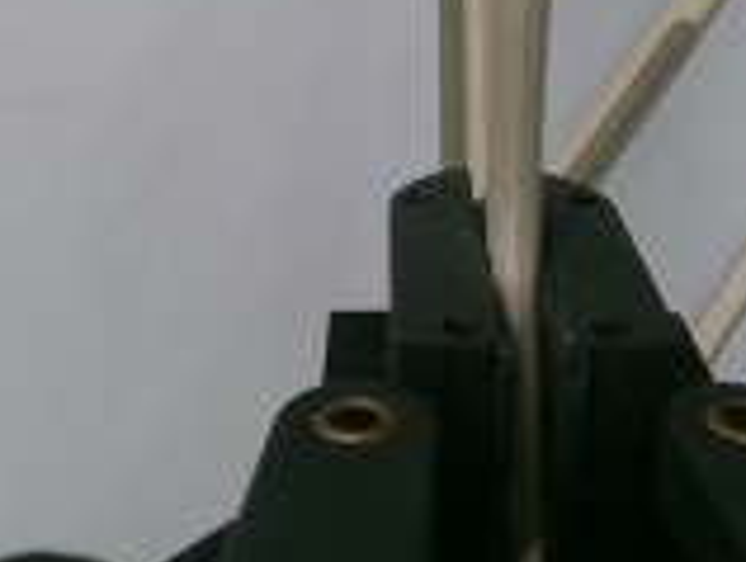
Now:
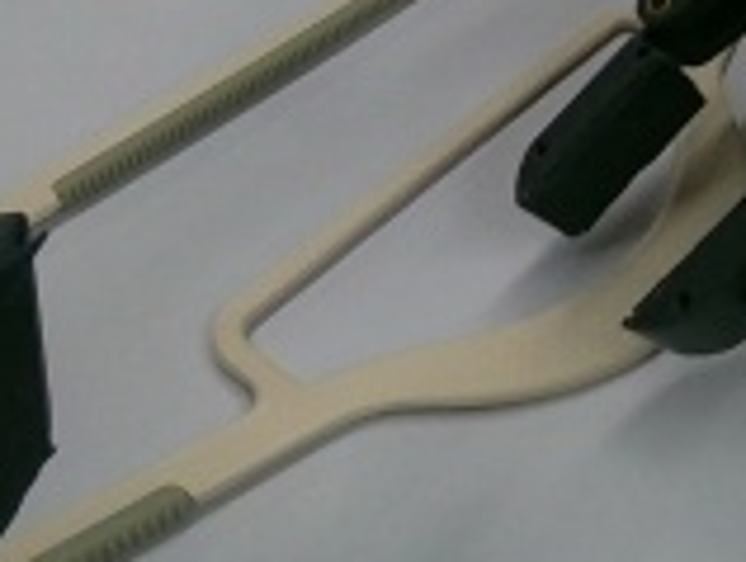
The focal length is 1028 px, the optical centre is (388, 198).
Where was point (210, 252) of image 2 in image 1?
hidden
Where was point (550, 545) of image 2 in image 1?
out of view
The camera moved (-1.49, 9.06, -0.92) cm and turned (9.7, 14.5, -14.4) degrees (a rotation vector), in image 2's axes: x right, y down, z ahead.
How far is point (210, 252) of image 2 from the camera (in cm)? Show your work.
Same point in image 1: hidden, so can't triangulate
Depth ≈ 21.6 cm
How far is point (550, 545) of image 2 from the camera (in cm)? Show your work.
Same point in image 1: out of view, so can't triangulate
Depth ≈ 17.4 cm
